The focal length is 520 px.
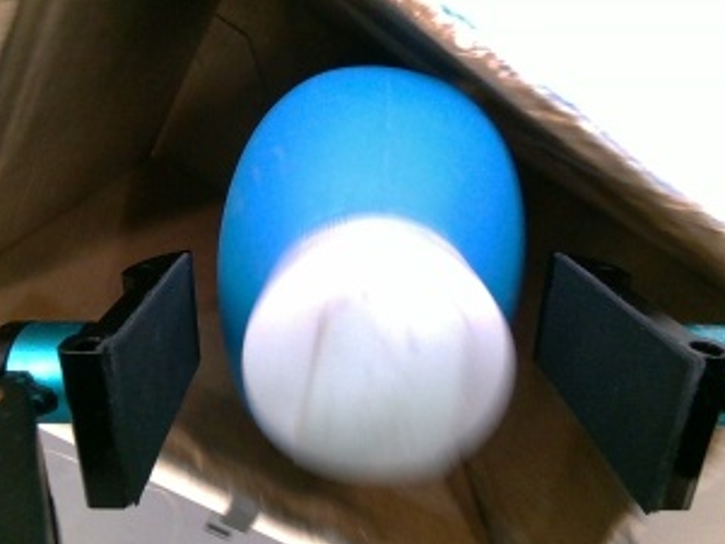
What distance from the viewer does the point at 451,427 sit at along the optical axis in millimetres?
95

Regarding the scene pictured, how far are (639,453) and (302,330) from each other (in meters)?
0.053

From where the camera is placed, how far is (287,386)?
92mm

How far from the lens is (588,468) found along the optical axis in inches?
5.38

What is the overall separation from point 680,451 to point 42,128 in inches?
5.04

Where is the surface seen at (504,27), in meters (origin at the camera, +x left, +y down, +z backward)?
(-0.060, -0.104, -0.227)

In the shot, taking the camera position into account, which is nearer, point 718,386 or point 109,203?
point 718,386

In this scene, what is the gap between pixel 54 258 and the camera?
5.09 inches

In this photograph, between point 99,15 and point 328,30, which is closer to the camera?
point 99,15

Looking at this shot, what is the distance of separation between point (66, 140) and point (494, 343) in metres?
0.112

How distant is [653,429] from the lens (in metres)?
0.076

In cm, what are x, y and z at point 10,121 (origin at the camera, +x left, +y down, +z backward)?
(6.5, -2.8, -9.1)

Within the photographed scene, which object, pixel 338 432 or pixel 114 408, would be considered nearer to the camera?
pixel 114 408

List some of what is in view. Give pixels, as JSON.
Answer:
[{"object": "blue bottle", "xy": [372, 227]}]

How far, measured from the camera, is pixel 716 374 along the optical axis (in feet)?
0.228

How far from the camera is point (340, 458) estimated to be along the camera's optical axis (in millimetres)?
97

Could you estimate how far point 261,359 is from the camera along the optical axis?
0.294 feet

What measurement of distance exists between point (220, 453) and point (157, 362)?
0.042 meters
